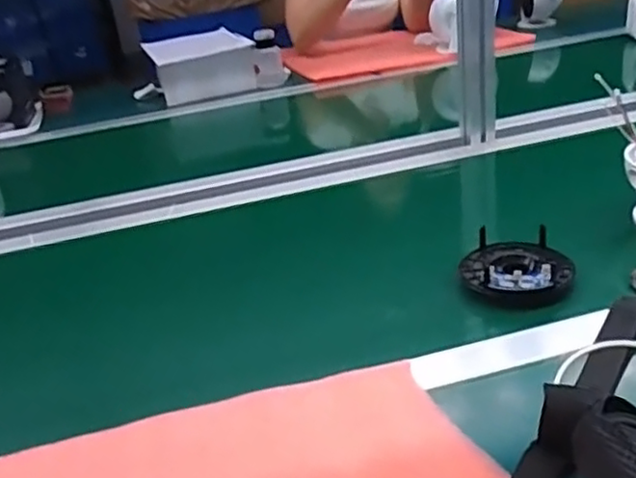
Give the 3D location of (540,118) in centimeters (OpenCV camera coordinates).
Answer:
(33.6, -18.3, 100.3)

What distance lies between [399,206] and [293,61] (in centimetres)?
48.6

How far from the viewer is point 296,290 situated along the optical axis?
190.1 cm

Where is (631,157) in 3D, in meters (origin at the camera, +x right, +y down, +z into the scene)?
(0.325, -0.084, 0.685)

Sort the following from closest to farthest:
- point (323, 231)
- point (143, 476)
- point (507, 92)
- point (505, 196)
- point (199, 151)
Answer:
point (143, 476), point (505, 196), point (199, 151), point (507, 92), point (323, 231)

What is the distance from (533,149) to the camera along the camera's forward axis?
0.965 m

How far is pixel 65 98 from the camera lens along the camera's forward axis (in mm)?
1483

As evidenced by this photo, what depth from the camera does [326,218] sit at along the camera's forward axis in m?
1.832

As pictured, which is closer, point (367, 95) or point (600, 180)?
point (600, 180)

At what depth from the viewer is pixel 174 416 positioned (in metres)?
0.495

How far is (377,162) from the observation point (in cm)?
99.7

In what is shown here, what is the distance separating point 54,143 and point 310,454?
41.43 inches

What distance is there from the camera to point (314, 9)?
1.639 m

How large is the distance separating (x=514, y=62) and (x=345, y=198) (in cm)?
54.8

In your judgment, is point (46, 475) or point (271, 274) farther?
point (271, 274)

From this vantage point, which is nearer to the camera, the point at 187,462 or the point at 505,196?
the point at 187,462

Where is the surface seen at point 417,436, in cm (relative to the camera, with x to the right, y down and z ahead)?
(6.8, 13.5, 45.2)

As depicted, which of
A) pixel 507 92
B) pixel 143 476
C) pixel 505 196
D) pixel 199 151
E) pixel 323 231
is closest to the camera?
pixel 143 476

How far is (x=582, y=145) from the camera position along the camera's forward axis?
92.2cm

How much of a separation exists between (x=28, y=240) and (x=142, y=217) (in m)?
0.146

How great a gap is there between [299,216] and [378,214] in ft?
0.716

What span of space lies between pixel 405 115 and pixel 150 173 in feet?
2.618

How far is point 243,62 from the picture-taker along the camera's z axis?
1378 millimetres
